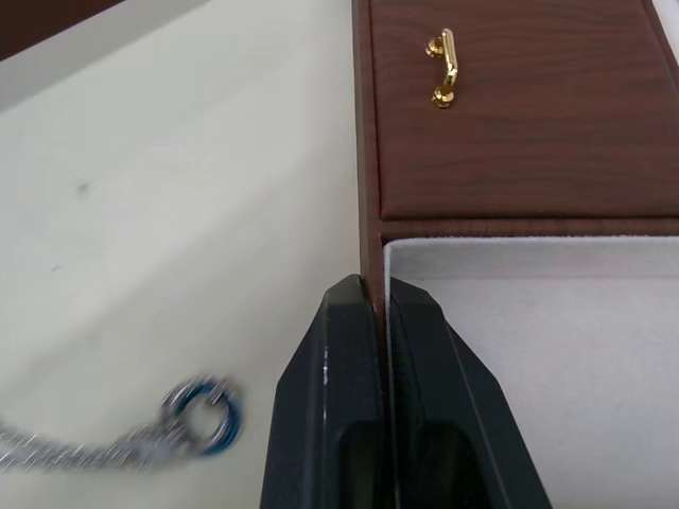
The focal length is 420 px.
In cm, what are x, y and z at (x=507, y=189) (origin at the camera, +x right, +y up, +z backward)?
(3.7, 1.5, -9.0)

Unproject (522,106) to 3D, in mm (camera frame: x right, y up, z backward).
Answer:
(45, 37, -100)

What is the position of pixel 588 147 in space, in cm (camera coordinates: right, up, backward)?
(6.0, 2.6, -9.7)

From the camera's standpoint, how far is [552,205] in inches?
3.53

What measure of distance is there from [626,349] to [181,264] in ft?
0.43

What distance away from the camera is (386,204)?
0.09 meters

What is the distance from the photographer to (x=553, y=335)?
0.10m

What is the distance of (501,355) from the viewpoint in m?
0.10

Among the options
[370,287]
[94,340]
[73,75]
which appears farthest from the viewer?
[73,75]

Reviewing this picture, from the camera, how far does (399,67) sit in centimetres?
10.1

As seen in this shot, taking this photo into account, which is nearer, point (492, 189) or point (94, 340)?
point (492, 189)

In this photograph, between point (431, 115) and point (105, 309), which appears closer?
point (431, 115)

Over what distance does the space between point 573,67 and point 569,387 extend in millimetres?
82

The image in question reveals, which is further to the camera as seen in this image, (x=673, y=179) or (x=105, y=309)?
(x=105, y=309)

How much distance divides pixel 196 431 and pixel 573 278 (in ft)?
0.36

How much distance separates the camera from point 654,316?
0.10m

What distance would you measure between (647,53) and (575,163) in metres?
0.05

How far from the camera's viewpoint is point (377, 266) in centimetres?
8.3

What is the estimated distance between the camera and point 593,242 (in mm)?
89

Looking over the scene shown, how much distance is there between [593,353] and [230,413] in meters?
0.10

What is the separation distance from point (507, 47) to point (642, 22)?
0.143 feet

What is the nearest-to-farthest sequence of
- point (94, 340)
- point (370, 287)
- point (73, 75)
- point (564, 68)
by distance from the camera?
point (370, 287)
point (564, 68)
point (94, 340)
point (73, 75)

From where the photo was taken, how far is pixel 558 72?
0.11 meters
